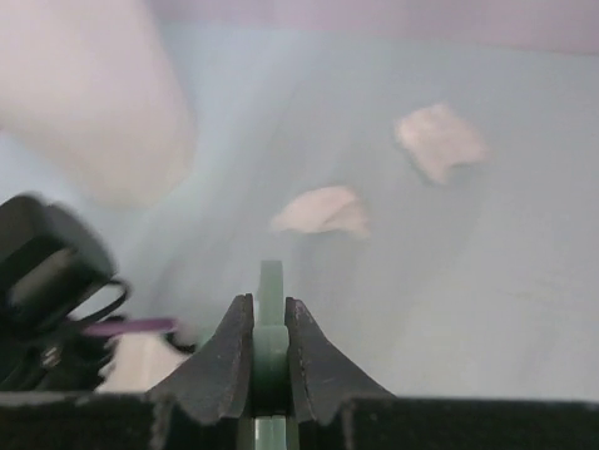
Compare the tall white faceted bin at (58, 75) with the point at (252, 375): which one is closer to the camera?
The point at (252, 375).
Next: the point at (6, 83) or the point at (164, 286), which is closer to the camera?
The point at (6, 83).
36 centimeters: is the point at (422, 73) farther than that from the camera? Write 1 for yes and 0 for no.
1
Which has the larger depth value, the point at (494, 320) or the point at (406, 130)?
The point at (406, 130).
What's the length of the vector from the tall white faceted bin at (58, 75) to the point at (494, 320)?
~42.1 centimeters.
How far is the point at (176, 278) from me, looking through this camera?
~51.7 centimeters.
